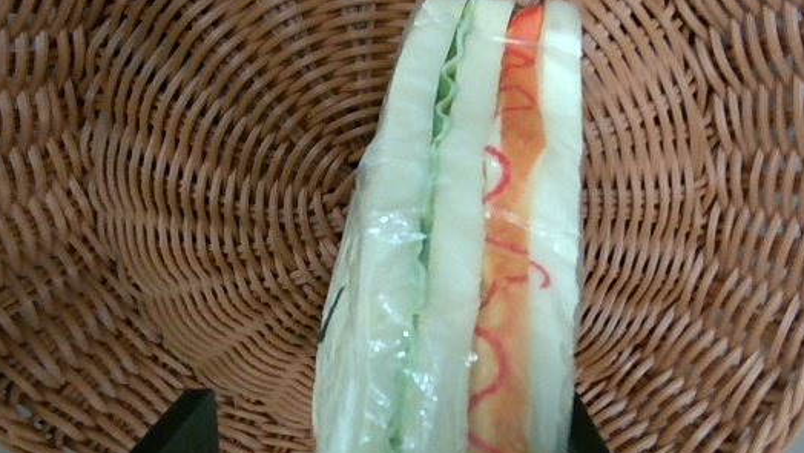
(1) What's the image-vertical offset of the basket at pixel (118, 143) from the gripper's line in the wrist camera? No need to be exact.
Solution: up by 7cm
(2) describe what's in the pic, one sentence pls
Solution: A plastic-wrapped sandwich, possibly a toy, with green and orange-red fillings is seen over a brown woven basket, with dark gripper tips at the bottom edge.
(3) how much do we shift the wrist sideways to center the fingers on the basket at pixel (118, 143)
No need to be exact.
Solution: left by 9cm
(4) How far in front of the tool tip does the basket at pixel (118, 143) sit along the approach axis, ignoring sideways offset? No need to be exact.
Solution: 5cm
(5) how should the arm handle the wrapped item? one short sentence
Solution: Grip it gently by its sides so it doesn't get squashed and the wrap doesn't tear.
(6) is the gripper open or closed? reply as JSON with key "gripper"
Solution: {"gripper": "open"}
